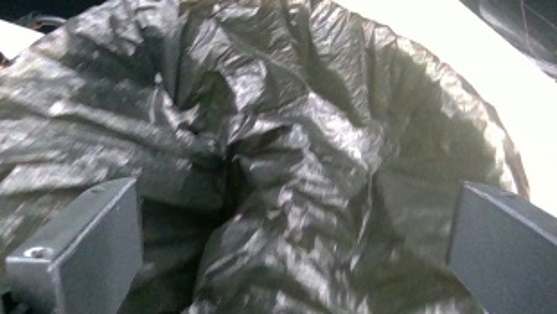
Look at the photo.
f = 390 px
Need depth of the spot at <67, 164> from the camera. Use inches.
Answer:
6.2in
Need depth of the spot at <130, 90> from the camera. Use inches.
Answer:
7.5in
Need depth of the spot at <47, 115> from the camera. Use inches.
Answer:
6.4in
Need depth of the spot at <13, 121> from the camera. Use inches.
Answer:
6.2in
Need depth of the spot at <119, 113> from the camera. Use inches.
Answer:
7.1in
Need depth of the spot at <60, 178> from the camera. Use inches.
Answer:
6.0in
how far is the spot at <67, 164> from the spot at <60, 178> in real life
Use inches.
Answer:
0.3in
